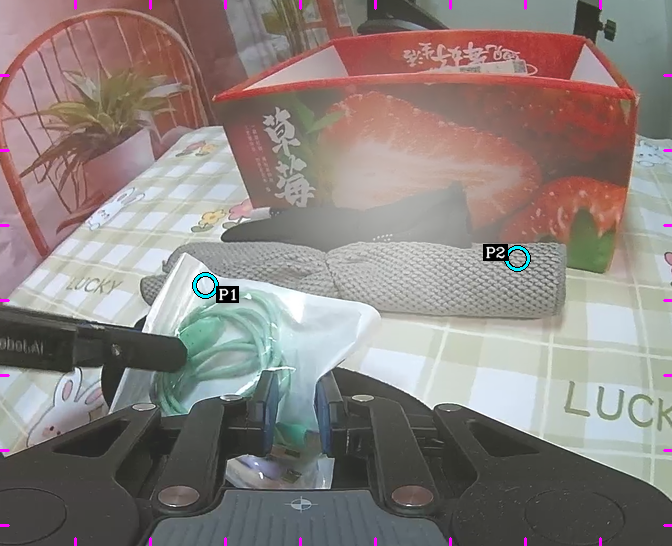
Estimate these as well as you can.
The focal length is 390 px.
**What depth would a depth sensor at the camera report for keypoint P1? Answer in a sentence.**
I'd estimate 18.5 centimetres.

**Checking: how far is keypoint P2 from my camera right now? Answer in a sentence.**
It's 21.4 centimetres away.

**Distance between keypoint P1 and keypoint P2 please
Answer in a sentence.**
They're about 17.2 centimetres apart.

